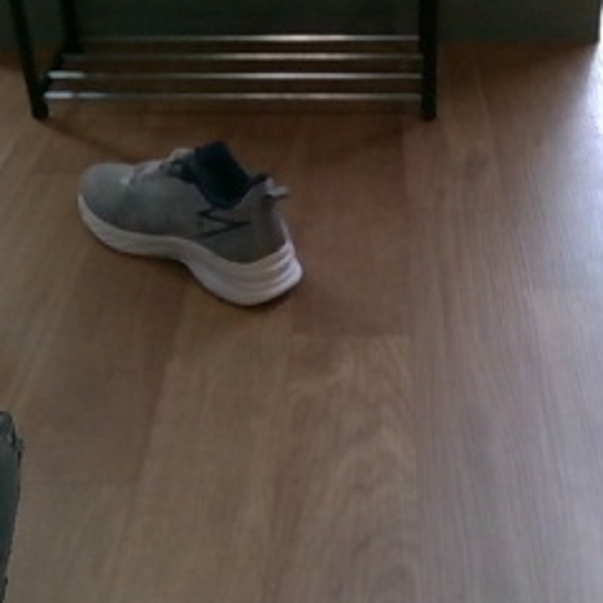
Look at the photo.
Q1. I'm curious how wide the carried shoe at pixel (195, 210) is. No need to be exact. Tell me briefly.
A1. 11 cm, roughly.

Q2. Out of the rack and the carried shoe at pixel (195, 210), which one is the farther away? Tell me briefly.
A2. The rack.

